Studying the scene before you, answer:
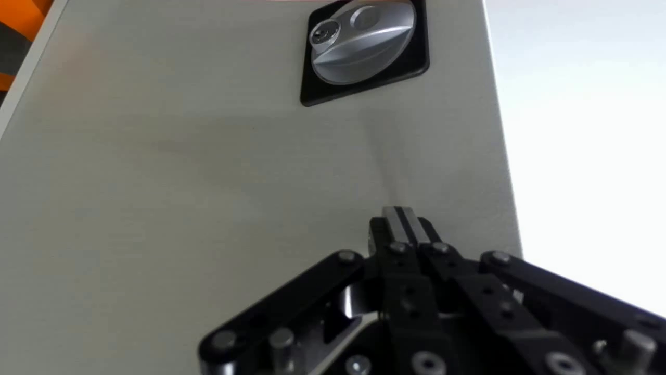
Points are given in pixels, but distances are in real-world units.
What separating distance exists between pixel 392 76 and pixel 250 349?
0.608 feet

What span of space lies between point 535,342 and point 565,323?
0.112 feet

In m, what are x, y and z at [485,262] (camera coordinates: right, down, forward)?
(0.052, 0.025, 0.118)

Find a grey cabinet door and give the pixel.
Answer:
(182, 219)

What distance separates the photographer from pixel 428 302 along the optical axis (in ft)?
0.30

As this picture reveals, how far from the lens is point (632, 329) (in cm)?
8.9

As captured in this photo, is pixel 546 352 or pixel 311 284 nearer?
pixel 546 352

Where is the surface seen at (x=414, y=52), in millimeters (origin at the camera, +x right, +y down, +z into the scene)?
(54, -83, 220)

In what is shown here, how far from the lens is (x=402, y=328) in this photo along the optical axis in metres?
0.08

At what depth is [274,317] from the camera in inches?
3.64

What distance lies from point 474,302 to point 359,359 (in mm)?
34

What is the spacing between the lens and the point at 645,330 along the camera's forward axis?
0.289 ft

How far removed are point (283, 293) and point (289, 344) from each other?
19 mm

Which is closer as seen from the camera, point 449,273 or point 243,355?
point 243,355

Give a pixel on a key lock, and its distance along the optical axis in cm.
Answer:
(359, 58), 23.7 cm

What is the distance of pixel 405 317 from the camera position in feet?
0.28

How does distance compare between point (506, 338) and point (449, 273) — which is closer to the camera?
point (506, 338)

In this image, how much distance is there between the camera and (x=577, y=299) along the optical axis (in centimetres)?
9.9

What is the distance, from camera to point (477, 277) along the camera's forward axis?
0.336ft
